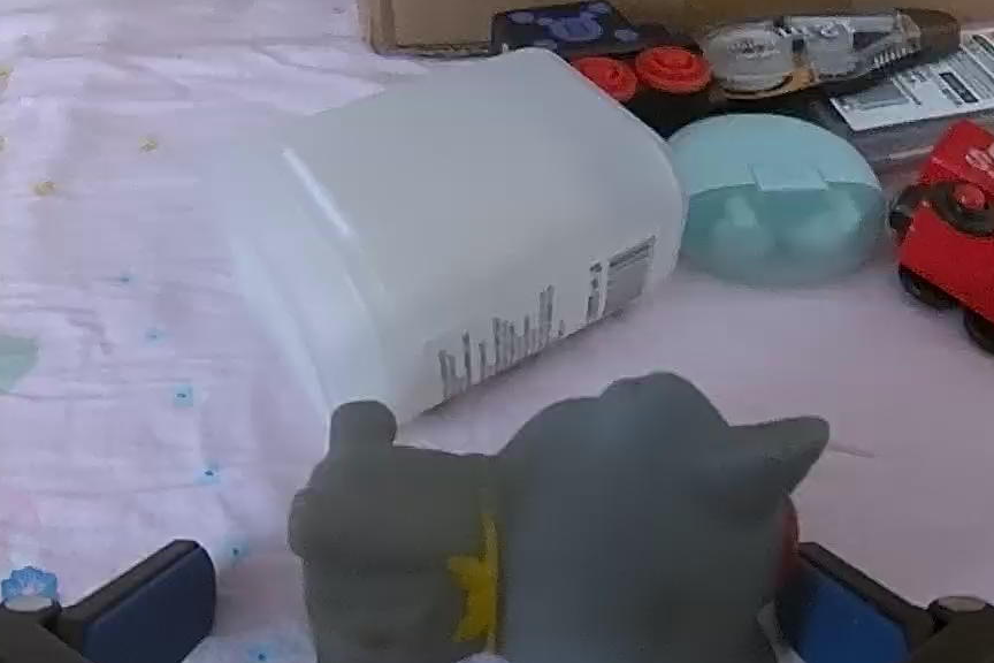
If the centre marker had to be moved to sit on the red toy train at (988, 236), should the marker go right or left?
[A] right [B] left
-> A
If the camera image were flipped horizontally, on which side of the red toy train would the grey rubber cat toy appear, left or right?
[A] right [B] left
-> A
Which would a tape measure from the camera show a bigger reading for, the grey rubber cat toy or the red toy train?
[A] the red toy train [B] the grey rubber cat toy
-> A
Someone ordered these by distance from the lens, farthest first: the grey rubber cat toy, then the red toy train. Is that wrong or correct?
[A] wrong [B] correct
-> A
